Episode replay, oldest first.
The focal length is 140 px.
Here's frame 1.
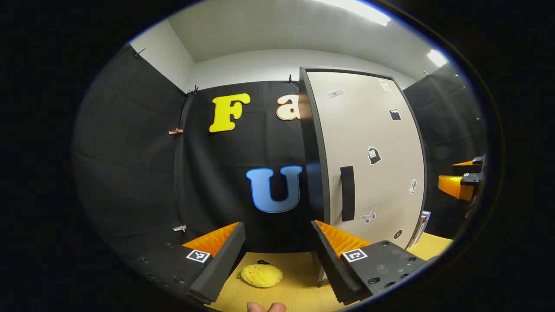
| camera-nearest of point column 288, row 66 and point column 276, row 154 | point column 276, row 154 |
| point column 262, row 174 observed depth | 749 millimetres |
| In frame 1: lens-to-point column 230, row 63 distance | 909 millimetres |
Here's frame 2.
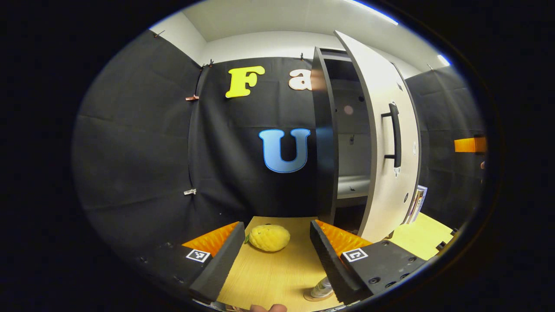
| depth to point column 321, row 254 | 89 millimetres |
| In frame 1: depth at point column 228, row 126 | 787 millimetres |
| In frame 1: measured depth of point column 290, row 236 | 707 millimetres |
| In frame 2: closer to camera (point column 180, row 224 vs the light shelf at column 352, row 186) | the light shelf at column 352, row 186 |
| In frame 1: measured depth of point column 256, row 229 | 712 millimetres |
